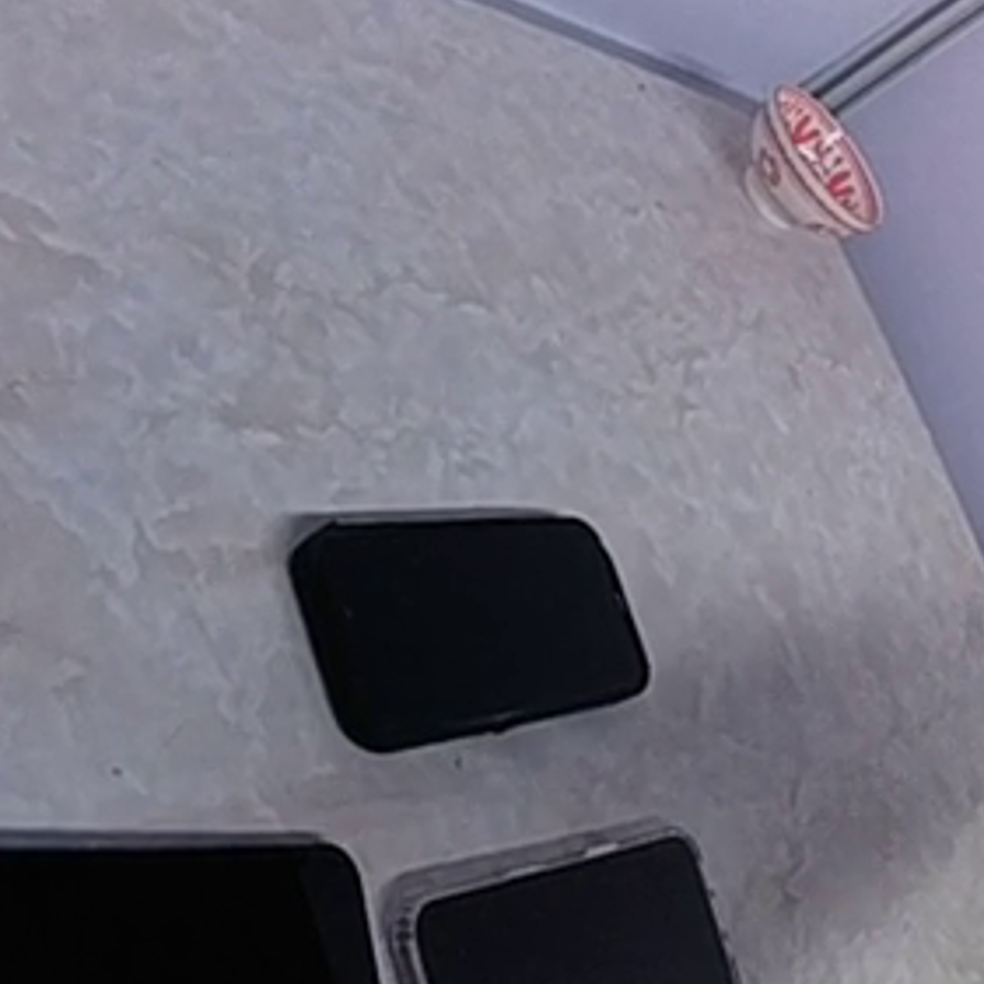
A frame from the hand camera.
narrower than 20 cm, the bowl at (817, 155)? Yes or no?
yes
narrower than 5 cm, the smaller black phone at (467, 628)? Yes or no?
no
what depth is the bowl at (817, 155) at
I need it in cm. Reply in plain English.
The camera sees the bowl at (817, 155) at a depth of 81.0 cm.
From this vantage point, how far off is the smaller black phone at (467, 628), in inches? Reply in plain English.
The smaller black phone at (467, 628) lies at roughly 16.7 in from the camera.
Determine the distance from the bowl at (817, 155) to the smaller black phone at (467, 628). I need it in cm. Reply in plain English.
The distance separating the bowl at (817, 155) and the smaller black phone at (467, 628) is roughly 53.4 cm.
